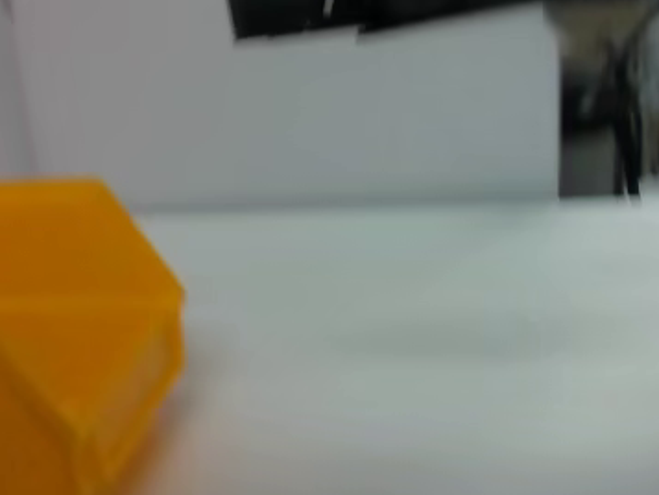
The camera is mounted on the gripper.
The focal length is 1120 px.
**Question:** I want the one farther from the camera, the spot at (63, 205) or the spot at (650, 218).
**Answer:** spot at (650, 218)

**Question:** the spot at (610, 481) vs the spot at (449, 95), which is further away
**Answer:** spot at (449, 95)

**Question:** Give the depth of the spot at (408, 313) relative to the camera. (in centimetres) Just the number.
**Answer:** 64.8

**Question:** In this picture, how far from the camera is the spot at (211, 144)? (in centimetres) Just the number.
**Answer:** 85.4

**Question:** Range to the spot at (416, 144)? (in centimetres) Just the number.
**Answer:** 83.2

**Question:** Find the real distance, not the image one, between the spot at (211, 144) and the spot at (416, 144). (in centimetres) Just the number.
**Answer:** 15.5

